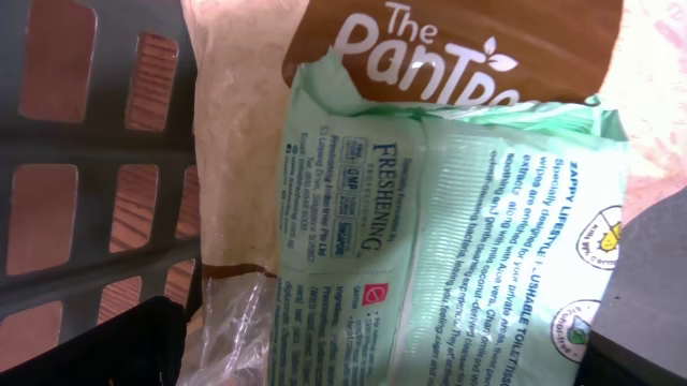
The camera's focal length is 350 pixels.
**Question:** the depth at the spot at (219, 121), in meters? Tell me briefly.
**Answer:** The distance from the camera to the spot at (219, 121) is 0.086 m.

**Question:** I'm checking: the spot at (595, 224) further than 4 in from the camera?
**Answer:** no

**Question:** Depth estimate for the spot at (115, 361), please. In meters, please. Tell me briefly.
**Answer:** Looking through the camera, the spot at (115, 361) is about 0.072 m away.

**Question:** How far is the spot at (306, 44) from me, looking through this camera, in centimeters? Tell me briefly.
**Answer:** In camera coordinates, the spot at (306, 44) has a depth of 8.0 cm.

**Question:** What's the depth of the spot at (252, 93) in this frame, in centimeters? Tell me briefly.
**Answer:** Seen from the camera, the spot at (252, 93) lies at a depth of 8.4 cm.

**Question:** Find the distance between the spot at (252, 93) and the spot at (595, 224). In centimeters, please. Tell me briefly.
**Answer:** The straight-line distance between the spot at (252, 93) and the spot at (595, 224) is 7.9 cm.

